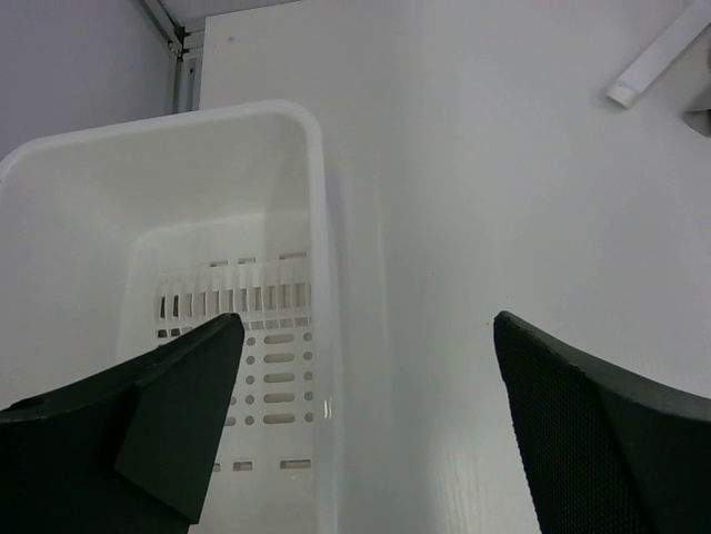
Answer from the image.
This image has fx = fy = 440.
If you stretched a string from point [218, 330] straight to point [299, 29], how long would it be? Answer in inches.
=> 21.8 inches
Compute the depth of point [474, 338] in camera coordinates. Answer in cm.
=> 41.8 centimeters
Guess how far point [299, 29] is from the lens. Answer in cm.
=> 56.7 centimeters
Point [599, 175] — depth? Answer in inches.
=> 17.6 inches
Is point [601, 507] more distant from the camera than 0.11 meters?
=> no
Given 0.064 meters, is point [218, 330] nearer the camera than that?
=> no
